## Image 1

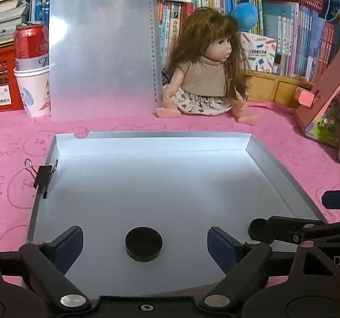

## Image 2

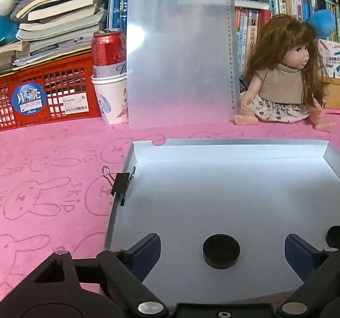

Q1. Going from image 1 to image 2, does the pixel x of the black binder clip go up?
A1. Yes

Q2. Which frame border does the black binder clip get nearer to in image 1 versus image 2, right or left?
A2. Left

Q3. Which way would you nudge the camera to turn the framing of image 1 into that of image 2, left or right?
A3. Left

